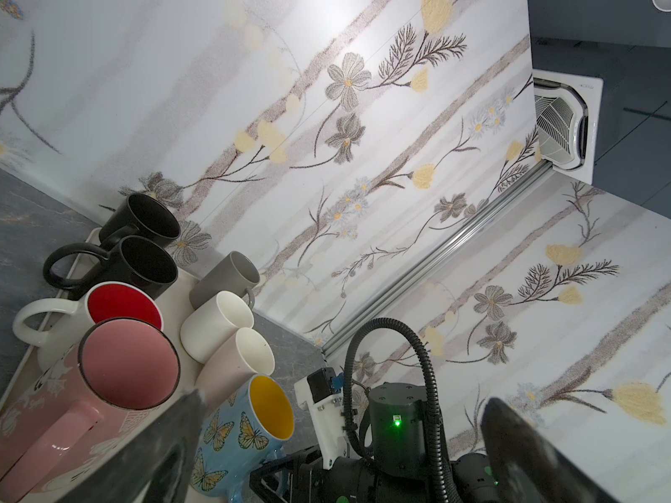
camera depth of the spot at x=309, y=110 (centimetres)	57.6
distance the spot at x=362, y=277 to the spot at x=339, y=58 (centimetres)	57.2
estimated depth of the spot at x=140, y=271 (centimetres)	40.1
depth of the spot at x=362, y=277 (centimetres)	91.1
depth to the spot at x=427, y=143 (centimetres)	72.6
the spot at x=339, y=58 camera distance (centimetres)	54.4
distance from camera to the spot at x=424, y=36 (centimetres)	58.0
